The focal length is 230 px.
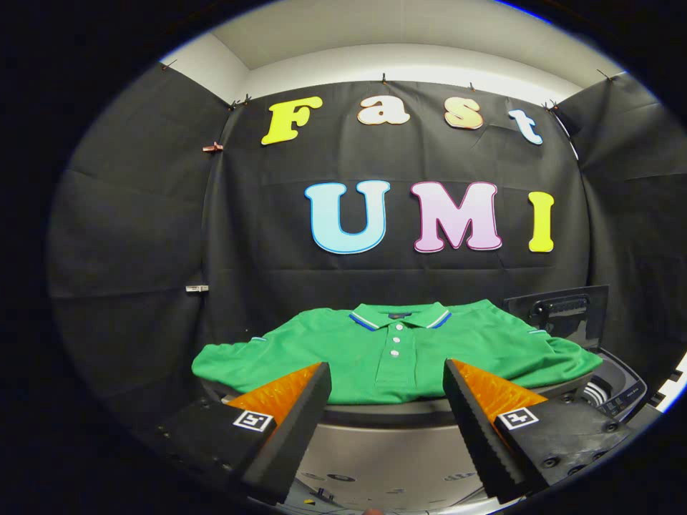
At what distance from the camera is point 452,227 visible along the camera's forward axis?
81.9cm

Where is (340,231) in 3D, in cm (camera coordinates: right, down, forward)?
(-1.4, -11.0, 86.2)

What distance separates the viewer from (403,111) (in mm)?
833

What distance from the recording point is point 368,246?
2.796ft

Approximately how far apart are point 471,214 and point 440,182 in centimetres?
19.6

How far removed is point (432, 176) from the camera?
0.825 meters

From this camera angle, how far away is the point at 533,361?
135 millimetres

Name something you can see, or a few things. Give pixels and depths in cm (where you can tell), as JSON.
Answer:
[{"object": "washing machine", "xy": [383, 447]}, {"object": "green polo shirt", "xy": [394, 354], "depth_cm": 22.6}]

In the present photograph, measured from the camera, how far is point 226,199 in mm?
913

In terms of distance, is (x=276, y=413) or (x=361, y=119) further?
(x=361, y=119)

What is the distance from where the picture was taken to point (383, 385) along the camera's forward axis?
6.76 inches

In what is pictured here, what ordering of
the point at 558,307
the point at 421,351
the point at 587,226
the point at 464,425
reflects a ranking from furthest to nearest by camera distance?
the point at 587,226 → the point at 558,307 → the point at 421,351 → the point at 464,425

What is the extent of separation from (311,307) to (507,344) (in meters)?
0.752

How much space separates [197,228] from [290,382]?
1.004 meters

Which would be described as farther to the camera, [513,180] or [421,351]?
[513,180]

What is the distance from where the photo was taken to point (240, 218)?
905 mm

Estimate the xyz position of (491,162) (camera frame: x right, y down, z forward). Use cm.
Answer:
(60.4, -48.3, 77.9)

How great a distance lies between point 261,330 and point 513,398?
97.3cm
